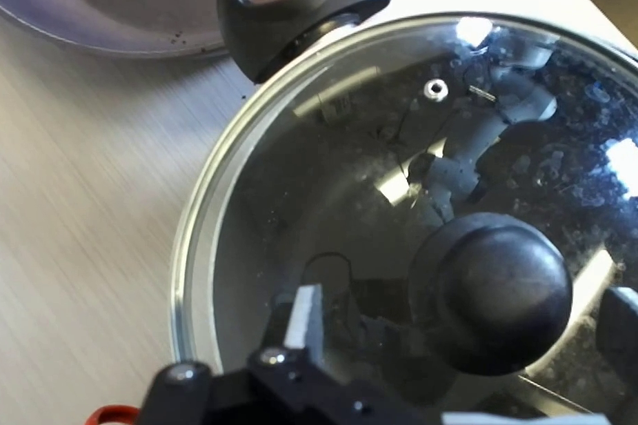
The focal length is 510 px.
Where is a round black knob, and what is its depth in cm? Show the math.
Location: (489, 279)
Edges: (445, 224), (534, 360)
Size in the image = sqrt((534 - 445)^2 + (360 - 224)^2) = 163 px
True size: about 5.5 cm
Depth = focal length * true size / size in the image = 510 * 5.5 / 163 = 17.2 cm
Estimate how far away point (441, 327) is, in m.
0.173
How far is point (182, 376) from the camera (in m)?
0.105
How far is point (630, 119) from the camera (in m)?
0.206
